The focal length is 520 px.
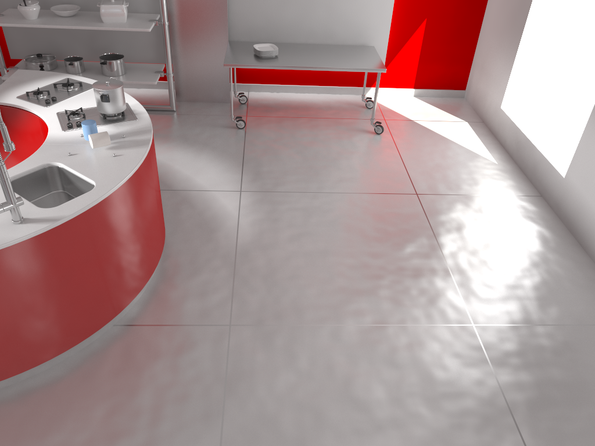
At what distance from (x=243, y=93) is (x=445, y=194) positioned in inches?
101

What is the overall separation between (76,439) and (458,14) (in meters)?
5.44

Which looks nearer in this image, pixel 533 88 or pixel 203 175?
pixel 203 175

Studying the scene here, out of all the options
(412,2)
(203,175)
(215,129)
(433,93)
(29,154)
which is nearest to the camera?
(29,154)

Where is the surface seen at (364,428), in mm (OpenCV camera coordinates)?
(334, 1033, 2584)

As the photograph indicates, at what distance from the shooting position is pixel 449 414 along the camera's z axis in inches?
105

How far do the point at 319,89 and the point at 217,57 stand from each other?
1284 mm

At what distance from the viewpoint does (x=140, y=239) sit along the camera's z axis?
304cm

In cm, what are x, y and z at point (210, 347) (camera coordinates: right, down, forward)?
(-50, 71, 295)

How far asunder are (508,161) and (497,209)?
0.94 m

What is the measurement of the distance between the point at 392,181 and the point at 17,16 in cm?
387

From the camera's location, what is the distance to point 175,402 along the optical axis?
2.65 metres

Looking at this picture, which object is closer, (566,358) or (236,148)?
(566,358)

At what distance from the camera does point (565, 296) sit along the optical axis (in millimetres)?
3453

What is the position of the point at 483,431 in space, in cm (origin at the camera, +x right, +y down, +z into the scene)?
(94, 106, 260)

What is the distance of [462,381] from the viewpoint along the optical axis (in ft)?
9.34

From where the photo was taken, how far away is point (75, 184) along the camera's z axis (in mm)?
2827

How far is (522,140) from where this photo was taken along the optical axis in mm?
4827

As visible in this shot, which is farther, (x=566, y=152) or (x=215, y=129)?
(x=215, y=129)

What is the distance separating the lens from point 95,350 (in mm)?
2897

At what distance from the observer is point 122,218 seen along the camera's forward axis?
110 inches

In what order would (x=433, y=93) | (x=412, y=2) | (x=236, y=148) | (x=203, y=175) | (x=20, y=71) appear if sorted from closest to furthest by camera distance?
(x=20, y=71) < (x=203, y=175) < (x=236, y=148) < (x=412, y=2) < (x=433, y=93)

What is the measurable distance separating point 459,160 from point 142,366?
3.50 metres
